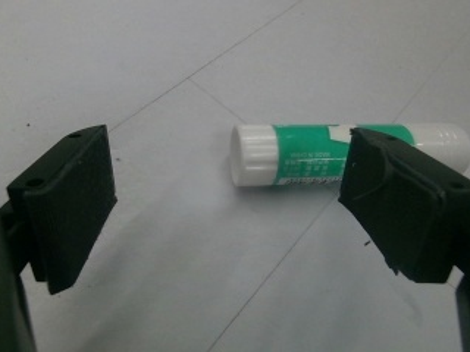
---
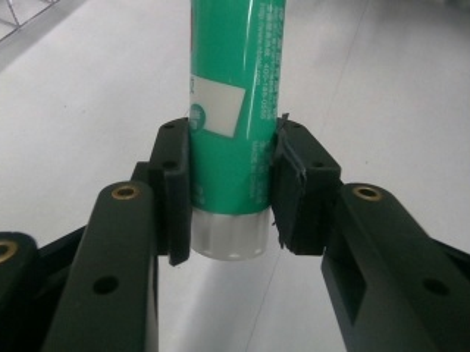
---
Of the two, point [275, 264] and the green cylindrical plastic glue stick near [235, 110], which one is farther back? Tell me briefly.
Point [275, 264] sits farther back.

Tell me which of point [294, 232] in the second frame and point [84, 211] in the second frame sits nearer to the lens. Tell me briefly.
Point [294, 232] in the second frame is nearer.

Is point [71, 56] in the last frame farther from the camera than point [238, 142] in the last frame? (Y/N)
Y

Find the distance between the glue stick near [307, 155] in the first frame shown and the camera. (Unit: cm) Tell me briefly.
Around 12.6 cm.

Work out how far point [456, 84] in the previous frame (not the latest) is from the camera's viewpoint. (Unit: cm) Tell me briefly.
About 19.6 cm.

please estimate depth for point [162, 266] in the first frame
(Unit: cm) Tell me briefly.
Estimated at 11.7 cm.

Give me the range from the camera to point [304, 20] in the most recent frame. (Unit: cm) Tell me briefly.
Roughly 31.2 cm from the viewpoint.

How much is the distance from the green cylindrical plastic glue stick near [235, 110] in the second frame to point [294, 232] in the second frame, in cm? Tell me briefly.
That's roughly 3.7 cm.

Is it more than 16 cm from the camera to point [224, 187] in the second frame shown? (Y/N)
N

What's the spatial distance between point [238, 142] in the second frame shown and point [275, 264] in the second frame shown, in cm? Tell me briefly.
I'd say 10.4 cm.

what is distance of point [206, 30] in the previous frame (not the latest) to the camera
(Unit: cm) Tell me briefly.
Its depth is about 18.4 cm.

